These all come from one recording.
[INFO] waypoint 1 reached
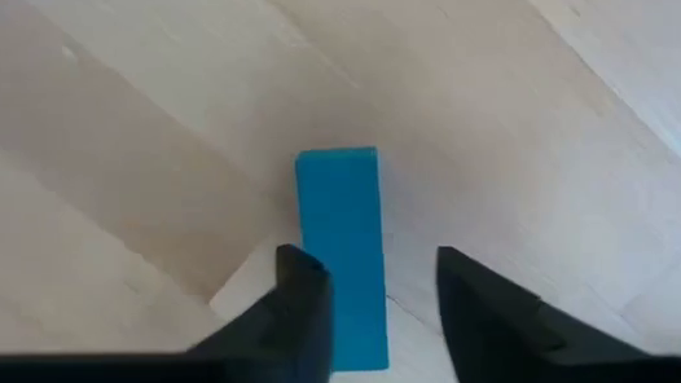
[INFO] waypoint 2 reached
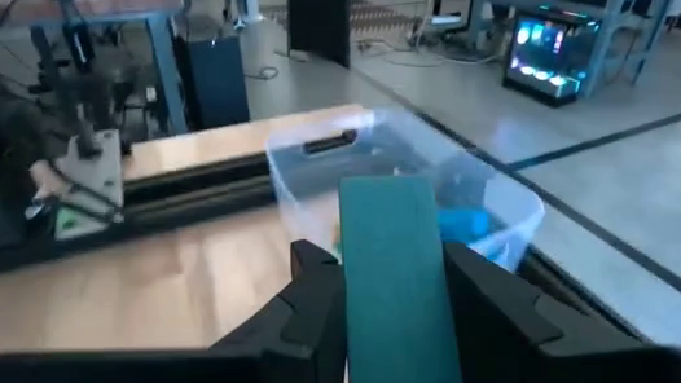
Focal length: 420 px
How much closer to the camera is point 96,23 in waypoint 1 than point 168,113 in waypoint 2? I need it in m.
1.557 metres
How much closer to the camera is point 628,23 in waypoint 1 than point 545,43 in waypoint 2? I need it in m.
2.521 metres
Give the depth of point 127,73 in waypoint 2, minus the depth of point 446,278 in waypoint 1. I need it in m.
2.456 metres
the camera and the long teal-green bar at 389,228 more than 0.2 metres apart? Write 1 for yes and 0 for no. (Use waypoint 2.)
0
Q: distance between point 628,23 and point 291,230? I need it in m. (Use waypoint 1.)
Approx. 0.118 metres
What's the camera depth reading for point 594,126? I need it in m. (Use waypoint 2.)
Approx. 2.414 metres
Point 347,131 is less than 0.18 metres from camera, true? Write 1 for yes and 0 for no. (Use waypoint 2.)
0
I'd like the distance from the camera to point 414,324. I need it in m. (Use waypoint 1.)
Approx. 0.148 metres
